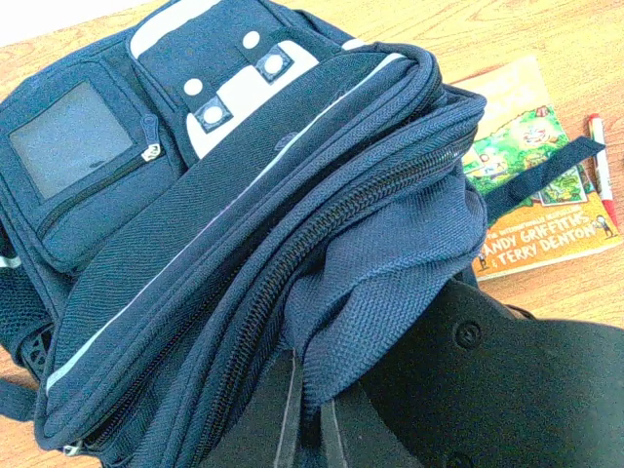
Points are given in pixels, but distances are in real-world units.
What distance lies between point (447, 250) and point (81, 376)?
0.16m

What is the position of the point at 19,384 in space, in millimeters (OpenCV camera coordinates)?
(-255, 131, 333)

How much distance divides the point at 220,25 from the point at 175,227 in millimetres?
227

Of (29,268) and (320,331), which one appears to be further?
(29,268)

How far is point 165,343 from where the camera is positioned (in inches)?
5.92

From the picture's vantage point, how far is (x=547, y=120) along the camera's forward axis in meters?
0.36

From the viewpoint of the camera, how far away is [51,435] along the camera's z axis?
16.2 centimetres

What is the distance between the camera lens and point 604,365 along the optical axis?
0.07 m

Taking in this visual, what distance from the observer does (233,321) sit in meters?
0.11

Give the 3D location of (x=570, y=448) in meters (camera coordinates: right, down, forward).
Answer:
(0.046, 0.037, 0.066)

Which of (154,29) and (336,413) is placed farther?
(154,29)

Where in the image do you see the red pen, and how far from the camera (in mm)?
(604,166), 368 mm

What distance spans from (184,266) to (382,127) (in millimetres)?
90

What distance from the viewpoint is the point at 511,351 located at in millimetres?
79

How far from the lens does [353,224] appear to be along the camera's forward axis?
0.329ft

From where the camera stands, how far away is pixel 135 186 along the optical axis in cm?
30.5

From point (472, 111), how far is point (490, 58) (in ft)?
1.34
